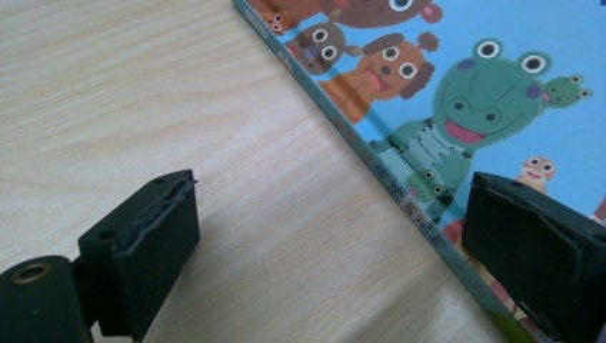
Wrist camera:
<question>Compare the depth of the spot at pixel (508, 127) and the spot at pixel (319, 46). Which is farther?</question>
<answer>spot at pixel (319, 46)</answer>
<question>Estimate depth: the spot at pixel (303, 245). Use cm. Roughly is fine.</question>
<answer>10</answer>
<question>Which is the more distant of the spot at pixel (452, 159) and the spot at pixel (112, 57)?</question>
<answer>spot at pixel (112, 57)</answer>
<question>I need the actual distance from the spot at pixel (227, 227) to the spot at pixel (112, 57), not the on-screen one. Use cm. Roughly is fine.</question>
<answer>10</answer>
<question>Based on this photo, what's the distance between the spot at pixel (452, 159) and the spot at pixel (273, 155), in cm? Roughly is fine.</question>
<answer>6</answer>
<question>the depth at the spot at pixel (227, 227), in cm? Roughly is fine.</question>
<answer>10</answer>
